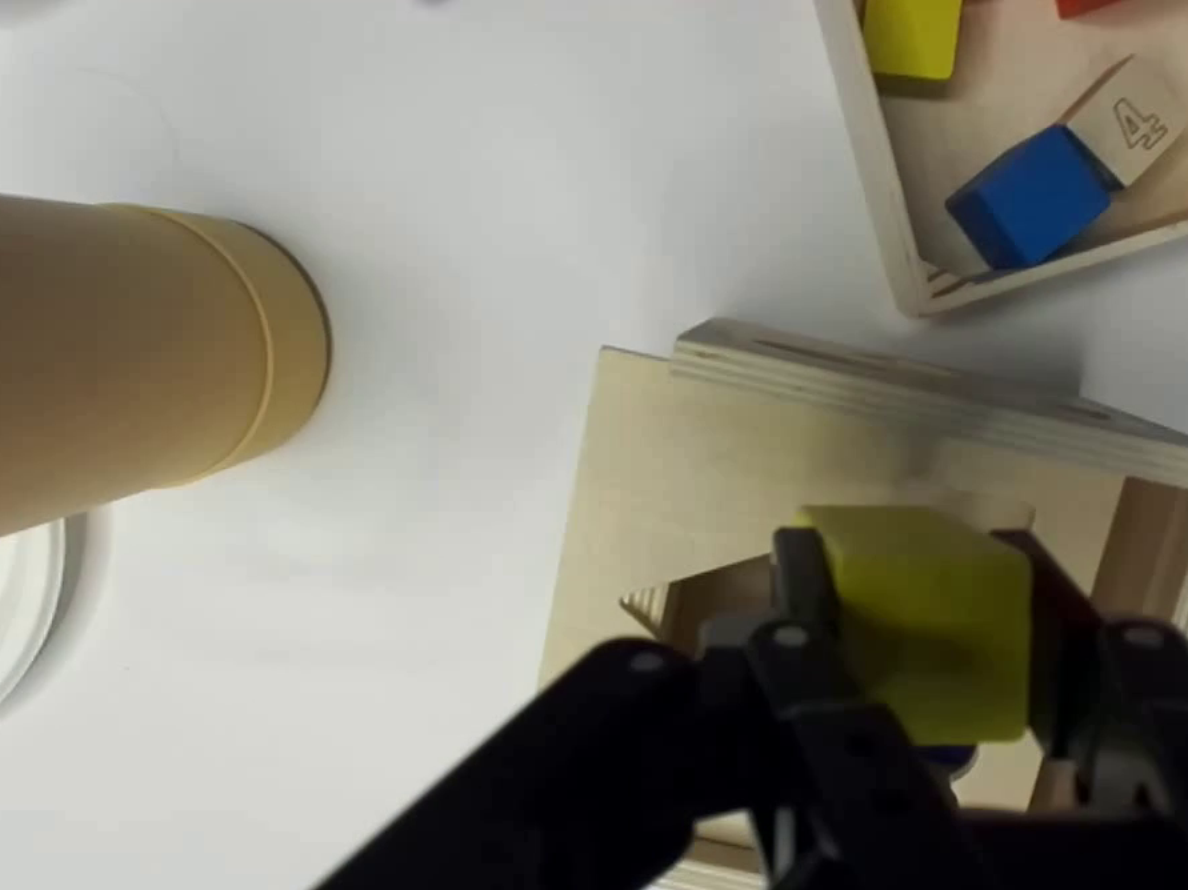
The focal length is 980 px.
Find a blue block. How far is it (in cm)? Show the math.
Location: (1032, 201)
Edge pixels: (999, 159), (1064, 245)
Size in pixels = sqrt((1064 - 999)^2 + (245 - 159)^2) = 108 px
True size: about 3.3 cm
Depth = focal length * true size / size in pixels = 980 * 3.3 / 108 = 29.9 cm
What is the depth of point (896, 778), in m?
0.092
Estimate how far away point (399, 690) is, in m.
0.404
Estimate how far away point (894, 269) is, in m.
0.334
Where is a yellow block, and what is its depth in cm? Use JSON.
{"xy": [932, 584], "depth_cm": 14.2}
